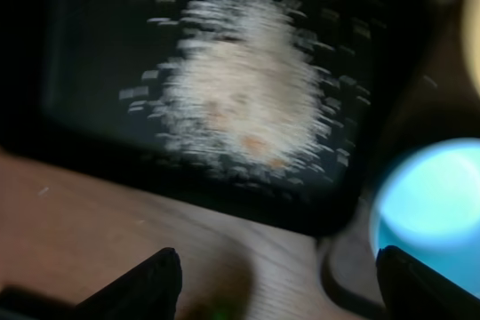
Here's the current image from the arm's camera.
gap fingertips the light blue bowl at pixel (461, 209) (centimeters) = 21
fingertip advance needed to reach the large dark brown serving tray at pixel (76, 48) (centimeters) = 17
left or right from the gripper to the large dark brown serving tray at pixel (76, 48) = left
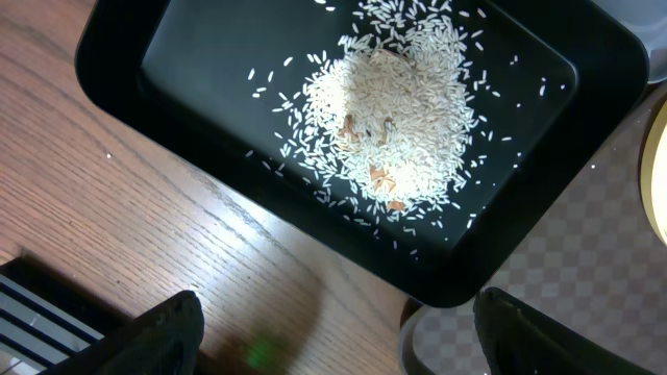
gap fingertips the black tray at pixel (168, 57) (centimeters) = 20
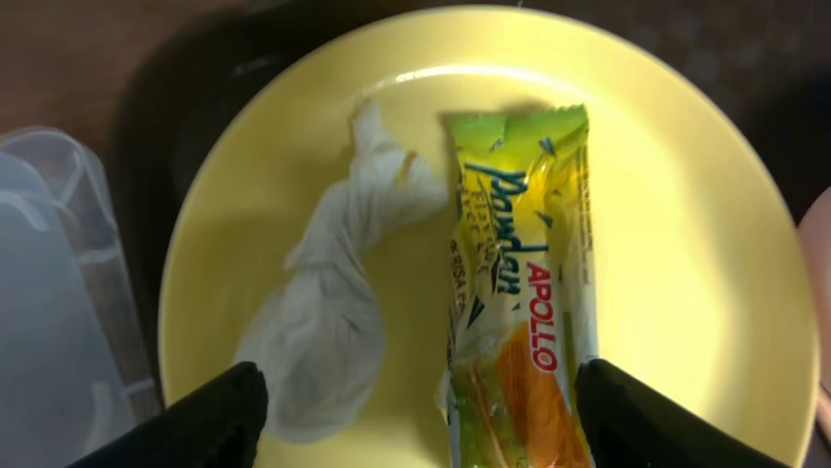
gap fingertips the white tissue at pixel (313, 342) (centimeters) = 4
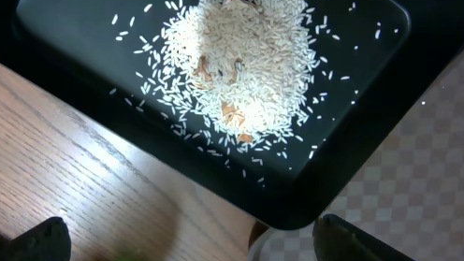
gap fingertips the black tray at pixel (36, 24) (centimeters) = 20
